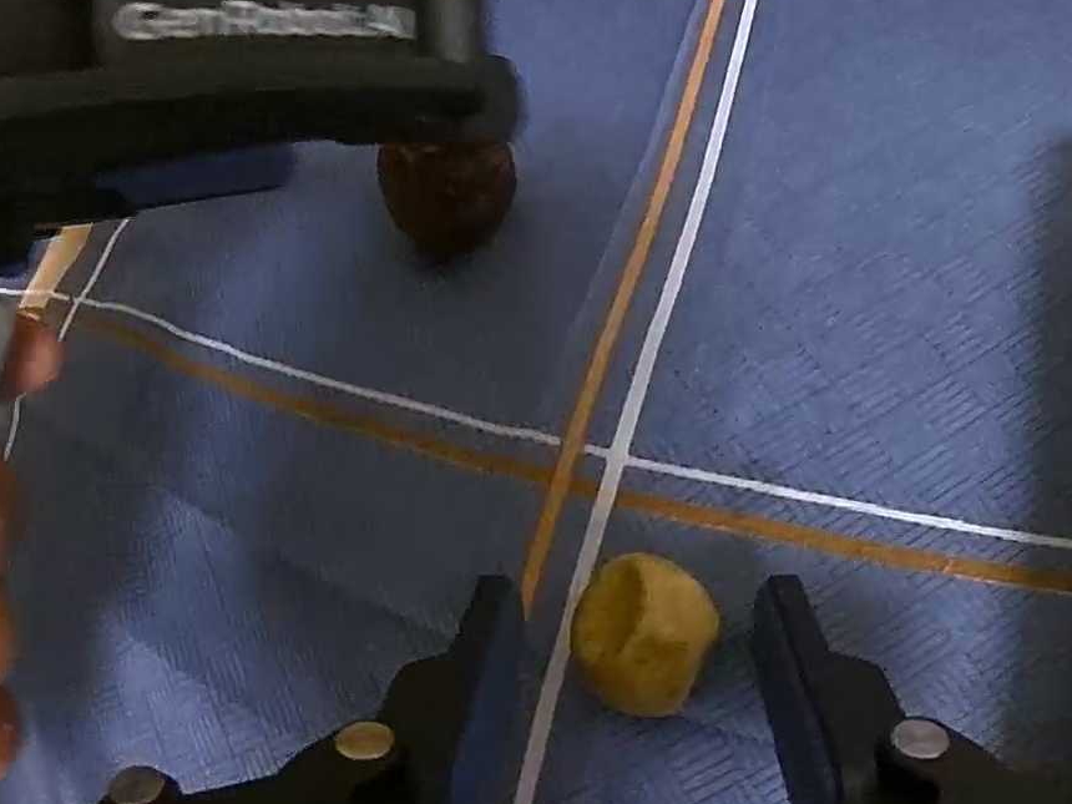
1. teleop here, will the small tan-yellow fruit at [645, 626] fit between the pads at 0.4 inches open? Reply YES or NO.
NO
